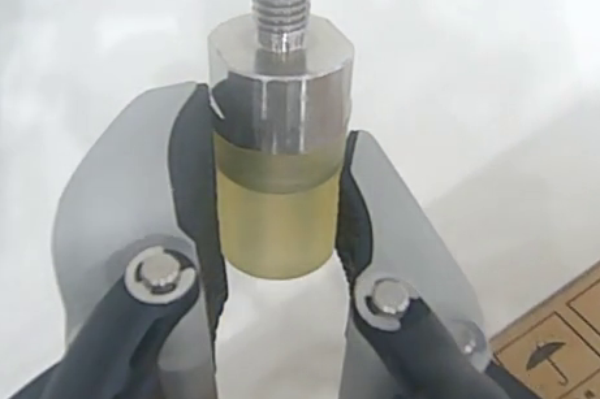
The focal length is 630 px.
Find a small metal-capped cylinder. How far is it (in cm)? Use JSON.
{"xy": [283, 68], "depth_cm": 10.3}
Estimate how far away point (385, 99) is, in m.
0.203
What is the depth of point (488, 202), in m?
0.237
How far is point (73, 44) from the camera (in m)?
0.165
